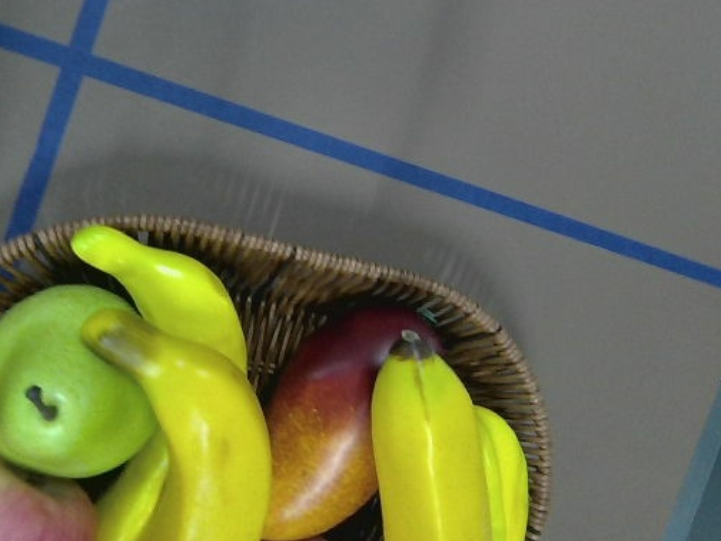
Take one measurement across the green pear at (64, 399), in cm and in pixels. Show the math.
True size ≈ 7.2 cm
Edge pixels: (43, 289), (79, 476)
Size in pixels = √((79 - 43)² + (476 - 289)²) = 190 px
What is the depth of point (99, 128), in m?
0.297
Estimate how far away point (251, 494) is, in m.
0.245
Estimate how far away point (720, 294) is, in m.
0.383
